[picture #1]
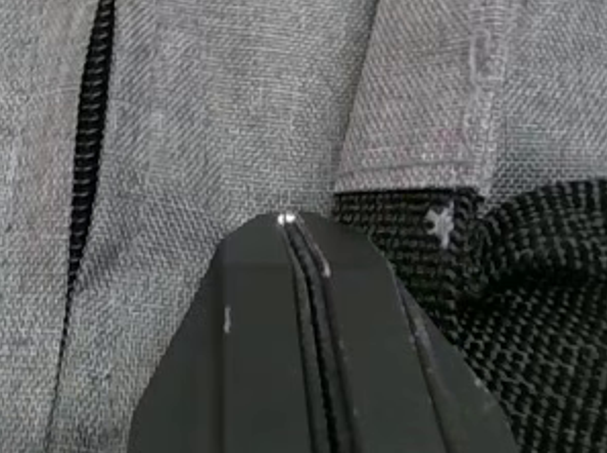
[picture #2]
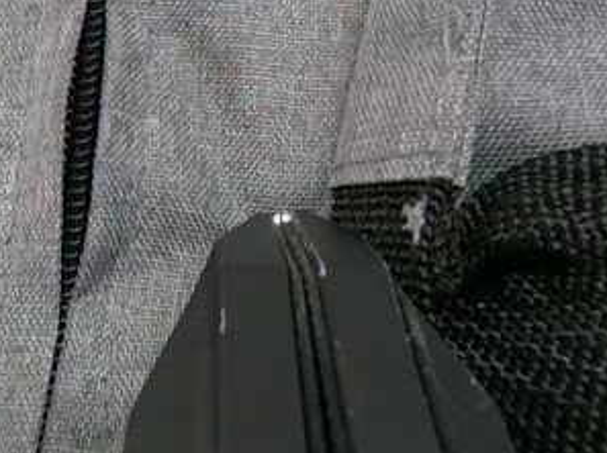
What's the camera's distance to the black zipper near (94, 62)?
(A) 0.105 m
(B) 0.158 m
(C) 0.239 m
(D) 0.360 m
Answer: (A) 0.105 m
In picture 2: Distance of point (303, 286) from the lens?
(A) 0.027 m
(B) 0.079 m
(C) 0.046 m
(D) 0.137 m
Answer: (B) 0.079 m
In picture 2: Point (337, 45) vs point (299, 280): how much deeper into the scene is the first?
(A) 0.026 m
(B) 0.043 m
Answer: (A) 0.026 m
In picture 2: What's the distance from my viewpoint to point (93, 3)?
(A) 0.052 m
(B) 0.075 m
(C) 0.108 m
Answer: (C) 0.108 m
